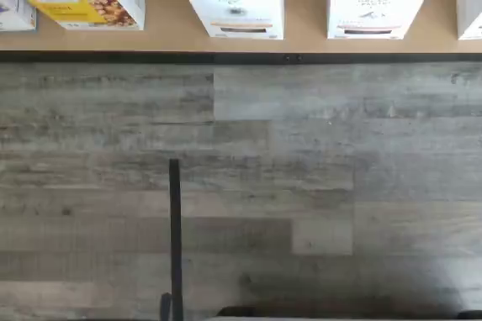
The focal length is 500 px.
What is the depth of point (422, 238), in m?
0.869
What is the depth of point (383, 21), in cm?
72.1
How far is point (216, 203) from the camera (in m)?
0.897
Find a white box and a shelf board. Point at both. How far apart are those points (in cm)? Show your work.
White box: pixel (352, 18), depth ≈ 71.4 cm
Shelf board: pixel (174, 29), depth ≈ 82.9 cm
Difference in the image plane ≈ 27.3 cm
Depth difference = 82.9 - 71.4 = 11.5 cm
Distance = √(difference in the image plane² + depth difference²) = √(27.3² + 11.5²) = 29.6 cm
